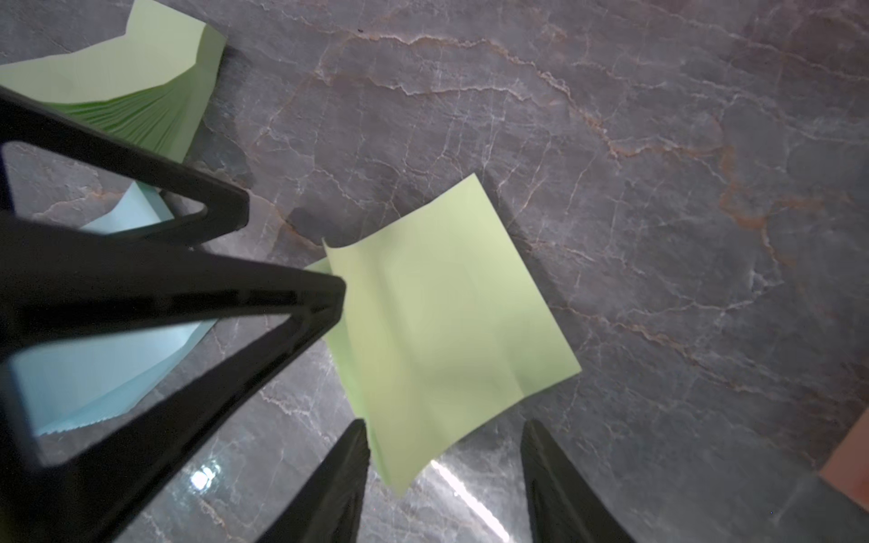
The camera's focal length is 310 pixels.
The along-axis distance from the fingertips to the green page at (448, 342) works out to 1.4 in.
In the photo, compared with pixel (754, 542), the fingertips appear higher.
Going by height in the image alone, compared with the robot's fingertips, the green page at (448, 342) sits higher.
